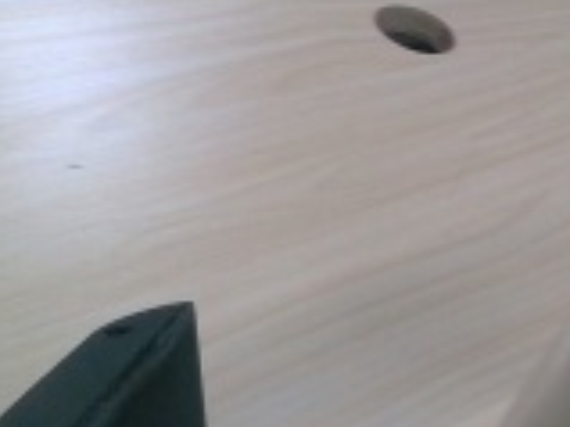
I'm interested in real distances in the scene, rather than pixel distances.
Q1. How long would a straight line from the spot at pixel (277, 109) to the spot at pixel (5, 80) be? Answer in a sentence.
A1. The real-world distance between the spot at pixel (277, 109) and the spot at pixel (5, 80) is approximately 11.7 cm.

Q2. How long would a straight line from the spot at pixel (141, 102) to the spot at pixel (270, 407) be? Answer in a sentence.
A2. The real-world distance between the spot at pixel (141, 102) and the spot at pixel (270, 407) is approximately 16.6 cm.

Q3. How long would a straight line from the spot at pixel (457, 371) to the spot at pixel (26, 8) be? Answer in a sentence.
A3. The real-world distance between the spot at pixel (457, 371) and the spot at pixel (26, 8) is approximately 26.7 cm.

